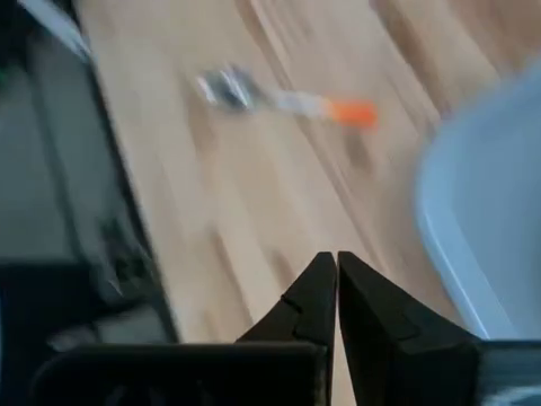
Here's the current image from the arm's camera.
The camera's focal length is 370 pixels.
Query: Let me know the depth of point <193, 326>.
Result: 0.370m.
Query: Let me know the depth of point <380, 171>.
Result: 0.271m.
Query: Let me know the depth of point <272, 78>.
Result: 0.335m.
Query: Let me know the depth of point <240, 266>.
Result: 0.341m.
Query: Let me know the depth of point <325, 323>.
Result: 0.063m.
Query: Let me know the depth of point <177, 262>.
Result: 0.389m.
